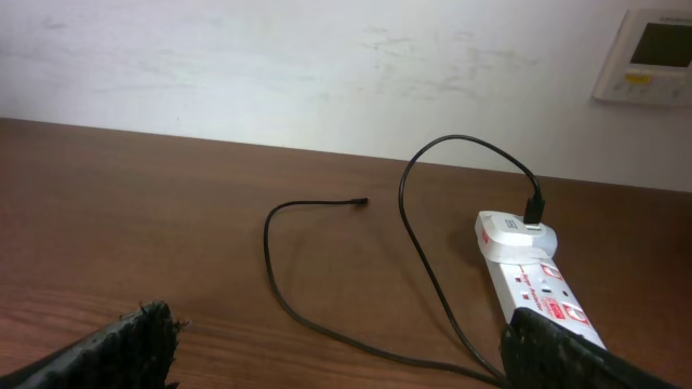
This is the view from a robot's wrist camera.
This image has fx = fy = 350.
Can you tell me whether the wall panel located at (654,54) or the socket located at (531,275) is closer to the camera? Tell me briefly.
The socket, it seems.
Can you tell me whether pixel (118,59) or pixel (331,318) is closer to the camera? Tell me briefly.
Pixel (331,318), it seems.
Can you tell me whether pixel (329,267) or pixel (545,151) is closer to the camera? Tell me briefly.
Pixel (329,267), it seems.
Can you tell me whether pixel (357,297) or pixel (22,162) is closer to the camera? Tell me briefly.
Pixel (357,297), it seems.
